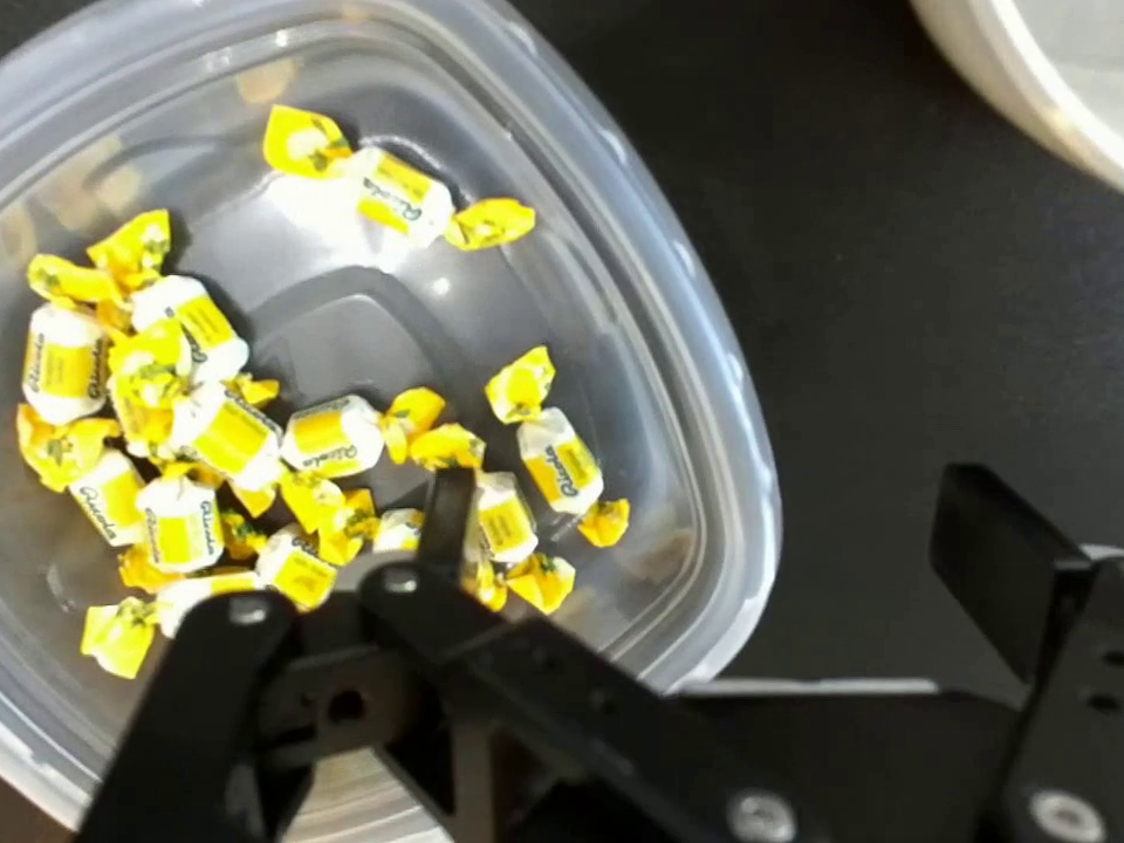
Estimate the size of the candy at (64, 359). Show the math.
Real size ≈ 2.8 cm
Edges: (61, 424), (68, 310)
Size in pixels = √((68 − 61)² + (424 − 310)²) = 114 px
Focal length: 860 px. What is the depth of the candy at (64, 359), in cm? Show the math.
Depth = focal length × real size / size in pixels = 860 × 2.8 / 114 = 21.1 cm
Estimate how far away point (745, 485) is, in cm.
20.7
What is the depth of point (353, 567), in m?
0.228
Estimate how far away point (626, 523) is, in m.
0.235
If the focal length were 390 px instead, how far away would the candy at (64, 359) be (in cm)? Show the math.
Depth = focal length × real size / size in pixels = 390 × 2.8 / 114 = 9.6 cm
